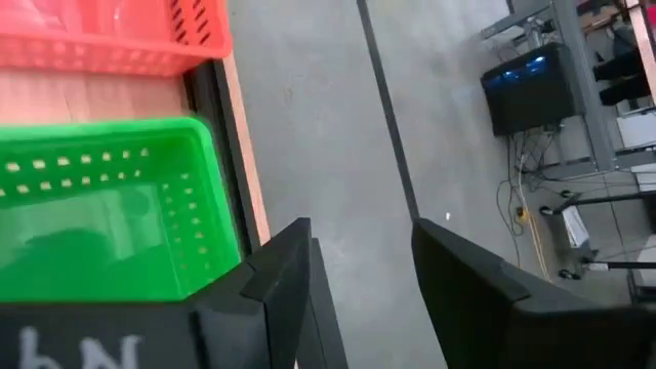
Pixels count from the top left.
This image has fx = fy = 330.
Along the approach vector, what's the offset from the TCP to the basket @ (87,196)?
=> 4.3 cm.
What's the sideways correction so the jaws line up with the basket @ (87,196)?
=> Left 12.1 cm.
